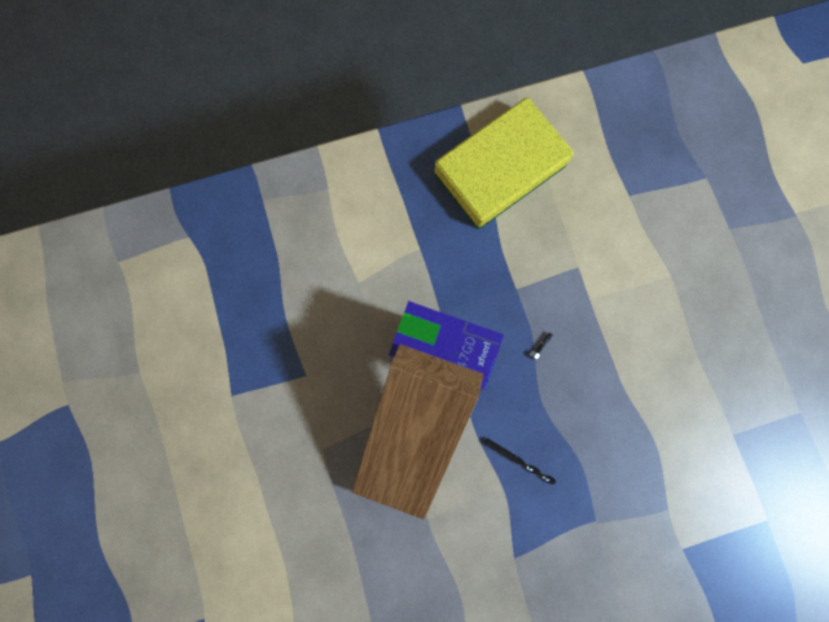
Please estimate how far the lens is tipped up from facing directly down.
~9°
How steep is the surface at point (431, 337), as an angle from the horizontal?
~0°
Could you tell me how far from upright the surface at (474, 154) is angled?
~90°
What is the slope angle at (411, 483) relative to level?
~44°
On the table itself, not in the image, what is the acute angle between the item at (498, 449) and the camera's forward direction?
~60°
